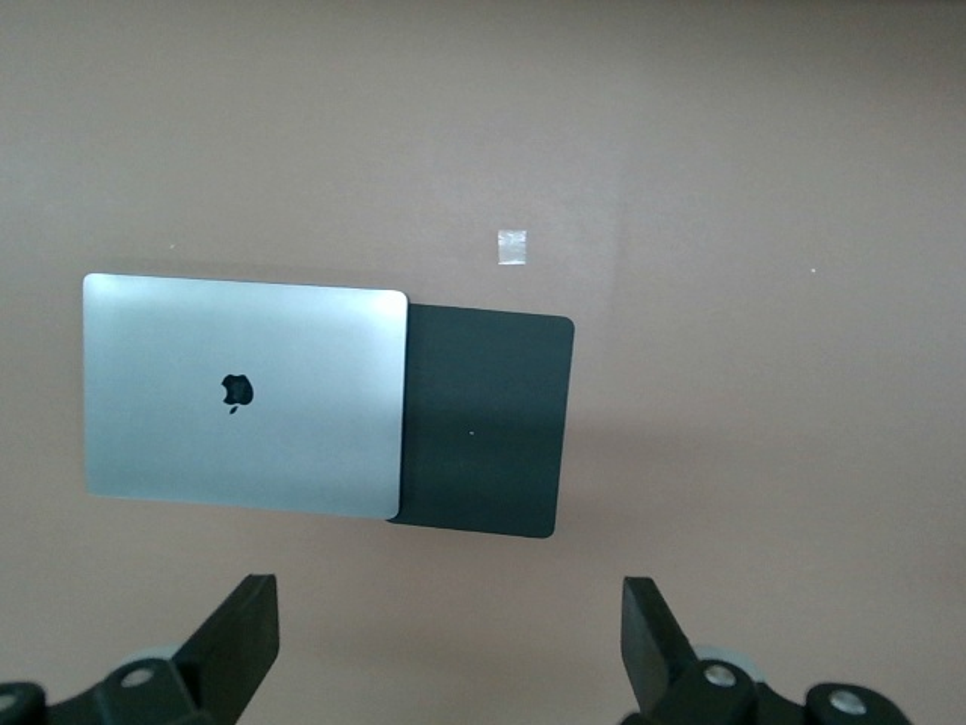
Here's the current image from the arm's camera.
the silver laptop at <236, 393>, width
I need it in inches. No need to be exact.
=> 8 in, roughly.
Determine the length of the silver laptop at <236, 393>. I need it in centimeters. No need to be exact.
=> About 30 cm, I think.
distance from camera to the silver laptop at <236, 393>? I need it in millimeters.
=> 538 mm or so.
